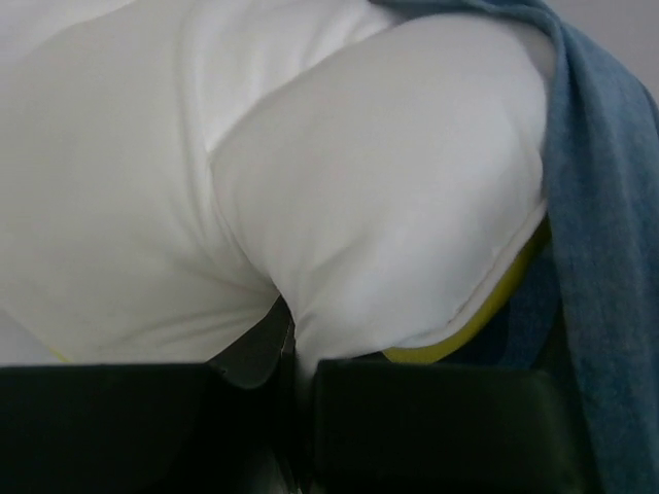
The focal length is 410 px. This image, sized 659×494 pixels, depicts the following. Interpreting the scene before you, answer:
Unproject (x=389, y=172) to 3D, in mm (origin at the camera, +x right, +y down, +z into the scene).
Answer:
(15, -20, 102)

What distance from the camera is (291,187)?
11.4 cm

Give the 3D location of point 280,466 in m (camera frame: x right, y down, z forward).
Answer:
(-0.009, 0.039, 0.073)

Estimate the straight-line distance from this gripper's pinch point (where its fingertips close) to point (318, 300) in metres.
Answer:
0.055

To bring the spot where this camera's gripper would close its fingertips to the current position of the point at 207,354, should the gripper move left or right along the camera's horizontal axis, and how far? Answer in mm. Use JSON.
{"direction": "left", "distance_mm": 46}

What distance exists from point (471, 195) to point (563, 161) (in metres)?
0.033

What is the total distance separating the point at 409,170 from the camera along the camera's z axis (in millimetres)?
101

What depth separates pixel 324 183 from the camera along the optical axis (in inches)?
4.24

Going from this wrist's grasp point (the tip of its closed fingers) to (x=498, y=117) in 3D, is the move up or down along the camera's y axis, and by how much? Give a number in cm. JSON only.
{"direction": "up", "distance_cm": 5.2}

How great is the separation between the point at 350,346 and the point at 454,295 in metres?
0.028

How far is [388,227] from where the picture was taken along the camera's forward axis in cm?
9.5

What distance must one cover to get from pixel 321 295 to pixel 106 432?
0.215 feet

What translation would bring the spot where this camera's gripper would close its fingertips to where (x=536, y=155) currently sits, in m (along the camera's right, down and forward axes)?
(0.062, -0.042, -0.041)

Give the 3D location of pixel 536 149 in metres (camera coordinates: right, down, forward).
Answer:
(0.056, -0.027, 0.108)

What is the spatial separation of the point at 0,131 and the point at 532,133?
235 millimetres

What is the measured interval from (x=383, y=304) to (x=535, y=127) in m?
0.067

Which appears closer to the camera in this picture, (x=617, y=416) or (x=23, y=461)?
(x=23, y=461)

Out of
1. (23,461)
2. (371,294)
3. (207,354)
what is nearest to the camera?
(23,461)

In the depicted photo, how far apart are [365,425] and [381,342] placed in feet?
0.187

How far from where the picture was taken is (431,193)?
0.320 ft

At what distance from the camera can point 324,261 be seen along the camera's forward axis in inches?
3.86

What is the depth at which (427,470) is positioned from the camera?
29mm

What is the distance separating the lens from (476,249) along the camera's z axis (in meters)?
0.098

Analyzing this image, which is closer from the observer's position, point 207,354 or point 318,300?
point 318,300

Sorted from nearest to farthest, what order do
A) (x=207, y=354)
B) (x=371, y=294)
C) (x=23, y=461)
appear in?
(x=23, y=461) < (x=371, y=294) < (x=207, y=354)

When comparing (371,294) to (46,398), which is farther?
(371,294)

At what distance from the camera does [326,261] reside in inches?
3.86
